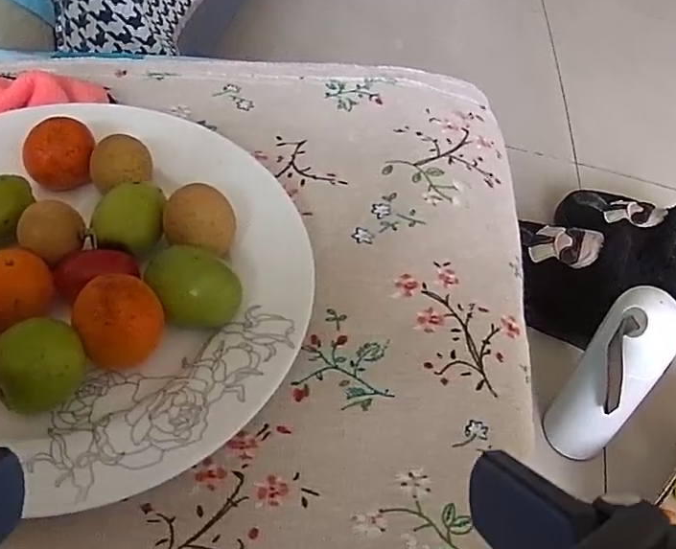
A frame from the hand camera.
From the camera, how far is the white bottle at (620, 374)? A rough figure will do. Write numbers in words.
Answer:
Fifty-two centimetres
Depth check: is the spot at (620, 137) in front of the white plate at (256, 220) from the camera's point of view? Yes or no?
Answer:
No
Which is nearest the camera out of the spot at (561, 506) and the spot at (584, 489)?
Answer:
The spot at (561, 506)
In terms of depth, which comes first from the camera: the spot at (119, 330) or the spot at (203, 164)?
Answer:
The spot at (119, 330)
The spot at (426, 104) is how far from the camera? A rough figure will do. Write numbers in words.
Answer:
Thirty-eight centimetres
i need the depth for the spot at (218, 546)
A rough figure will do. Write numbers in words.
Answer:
Twenty-one centimetres
